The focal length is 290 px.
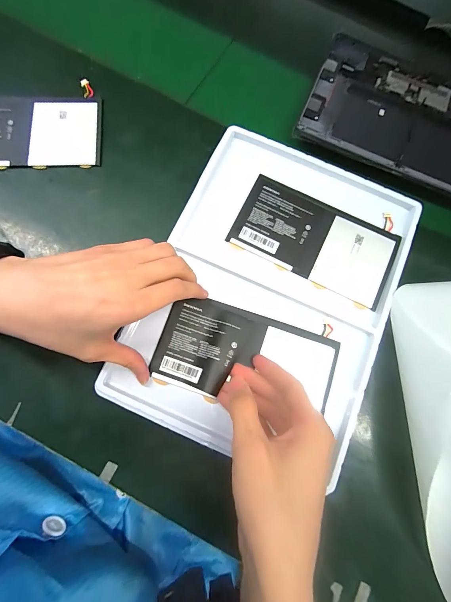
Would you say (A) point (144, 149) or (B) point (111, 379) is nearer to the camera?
(B) point (111, 379)

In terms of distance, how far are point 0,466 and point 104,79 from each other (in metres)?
0.435

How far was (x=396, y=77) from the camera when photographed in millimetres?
364

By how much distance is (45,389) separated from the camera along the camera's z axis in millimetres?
272

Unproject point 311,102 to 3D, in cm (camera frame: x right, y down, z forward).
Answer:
(10.2, -23.4, 34.0)

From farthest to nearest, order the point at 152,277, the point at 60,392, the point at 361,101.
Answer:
1. the point at 361,101
2. the point at 60,392
3. the point at 152,277

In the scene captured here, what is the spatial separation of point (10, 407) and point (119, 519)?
0.573ft

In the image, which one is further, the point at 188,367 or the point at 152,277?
the point at 188,367

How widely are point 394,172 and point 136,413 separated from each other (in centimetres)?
38.3

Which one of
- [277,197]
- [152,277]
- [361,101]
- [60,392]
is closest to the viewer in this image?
[152,277]

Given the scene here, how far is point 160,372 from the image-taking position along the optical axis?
27.5cm

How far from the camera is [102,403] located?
0.272 metres

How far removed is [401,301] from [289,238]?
0.130 meters

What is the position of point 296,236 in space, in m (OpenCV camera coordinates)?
(0.078, -0.070, 0.313)

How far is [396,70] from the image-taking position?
365 millimetres

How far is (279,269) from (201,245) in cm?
8.6

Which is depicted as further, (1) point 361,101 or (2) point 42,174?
(1) point 361,101

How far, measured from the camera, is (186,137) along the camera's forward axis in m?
0.335

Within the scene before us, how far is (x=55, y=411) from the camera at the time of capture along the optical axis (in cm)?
26.7

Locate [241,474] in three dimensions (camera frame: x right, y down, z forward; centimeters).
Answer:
(1.0, 10.5, 17.4)

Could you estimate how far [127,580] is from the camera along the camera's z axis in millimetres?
247

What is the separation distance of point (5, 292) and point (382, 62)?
49.2 cm

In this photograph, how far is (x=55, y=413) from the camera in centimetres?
26.7
